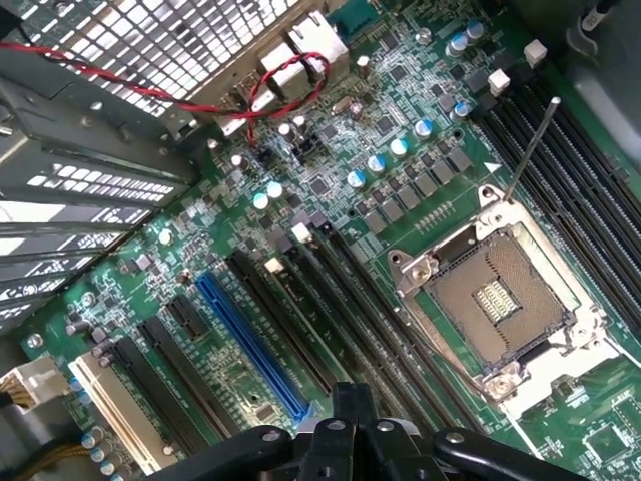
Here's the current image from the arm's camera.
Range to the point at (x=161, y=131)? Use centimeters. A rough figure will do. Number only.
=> 19
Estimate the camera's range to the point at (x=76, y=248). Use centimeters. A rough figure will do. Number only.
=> 19
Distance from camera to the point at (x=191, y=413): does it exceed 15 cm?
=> Yes
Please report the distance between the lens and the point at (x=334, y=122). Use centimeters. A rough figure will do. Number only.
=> 21
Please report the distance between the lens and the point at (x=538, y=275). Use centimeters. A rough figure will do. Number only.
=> 20
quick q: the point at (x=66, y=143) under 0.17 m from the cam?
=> Yes
